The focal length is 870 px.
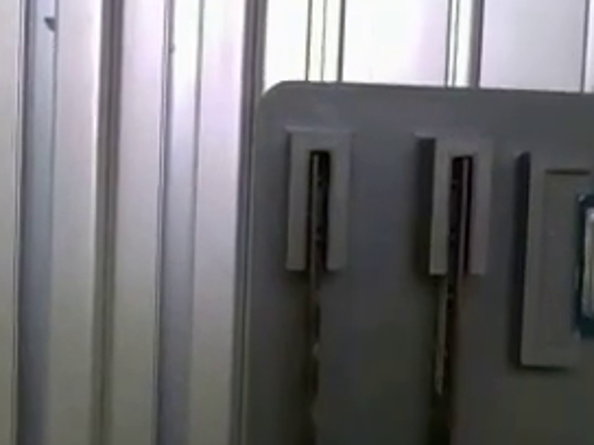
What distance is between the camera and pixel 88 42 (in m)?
0.241

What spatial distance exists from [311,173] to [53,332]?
0.088 meters

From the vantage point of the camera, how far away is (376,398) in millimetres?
239

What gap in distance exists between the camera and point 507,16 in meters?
0.243

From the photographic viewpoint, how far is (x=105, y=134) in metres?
0.243

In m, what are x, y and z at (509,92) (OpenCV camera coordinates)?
(0.059, -0.036, 0.238)

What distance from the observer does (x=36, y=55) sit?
241 mm

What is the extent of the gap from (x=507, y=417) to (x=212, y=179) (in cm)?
10.7

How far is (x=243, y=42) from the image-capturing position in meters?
0.242

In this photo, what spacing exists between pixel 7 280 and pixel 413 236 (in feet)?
0.375

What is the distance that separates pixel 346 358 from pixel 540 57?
3.98 inches

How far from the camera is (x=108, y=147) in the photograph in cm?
24.3

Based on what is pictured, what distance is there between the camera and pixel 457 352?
239 millimetres

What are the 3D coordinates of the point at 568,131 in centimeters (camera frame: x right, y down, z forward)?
(7.5, -2.5, 23.7)
